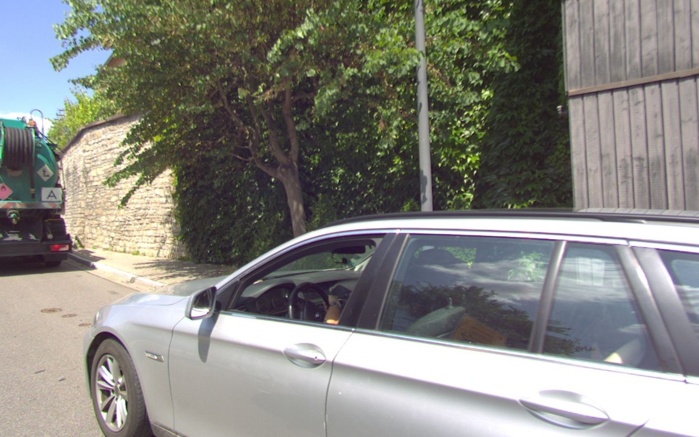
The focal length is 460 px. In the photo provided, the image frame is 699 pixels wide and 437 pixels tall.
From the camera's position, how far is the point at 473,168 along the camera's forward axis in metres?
7.70

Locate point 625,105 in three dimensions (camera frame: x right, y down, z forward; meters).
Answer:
(2.61, -1.05, 4.58)

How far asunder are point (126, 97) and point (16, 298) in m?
3.83

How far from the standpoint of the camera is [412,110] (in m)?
6.66

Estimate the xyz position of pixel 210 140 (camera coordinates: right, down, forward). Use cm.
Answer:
(-301, -164, 973)

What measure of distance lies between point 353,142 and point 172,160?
3.85 meters

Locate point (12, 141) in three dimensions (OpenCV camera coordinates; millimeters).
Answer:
(-6442, -1424, 8351)

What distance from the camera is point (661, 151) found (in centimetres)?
445

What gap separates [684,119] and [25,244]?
429 inches

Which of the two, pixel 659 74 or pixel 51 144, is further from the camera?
pixel 51 144

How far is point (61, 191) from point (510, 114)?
28.9 feet

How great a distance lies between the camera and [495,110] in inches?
283

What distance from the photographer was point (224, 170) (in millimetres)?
9961

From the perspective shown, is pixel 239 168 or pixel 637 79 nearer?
pixel 637 79

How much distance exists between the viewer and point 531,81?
685cm

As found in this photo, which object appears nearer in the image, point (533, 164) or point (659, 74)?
point (659, 74)

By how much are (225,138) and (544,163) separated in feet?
21.8

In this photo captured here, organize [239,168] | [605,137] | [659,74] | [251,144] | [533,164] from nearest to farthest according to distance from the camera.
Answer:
[659,74] → [605,137] → [533,164] → [251,144] → [239,168]

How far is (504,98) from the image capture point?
700 cm

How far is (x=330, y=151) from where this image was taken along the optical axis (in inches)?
353

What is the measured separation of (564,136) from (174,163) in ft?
22.8

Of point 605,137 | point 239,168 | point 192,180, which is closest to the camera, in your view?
point 605,137

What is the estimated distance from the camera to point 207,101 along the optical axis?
833 centimetres
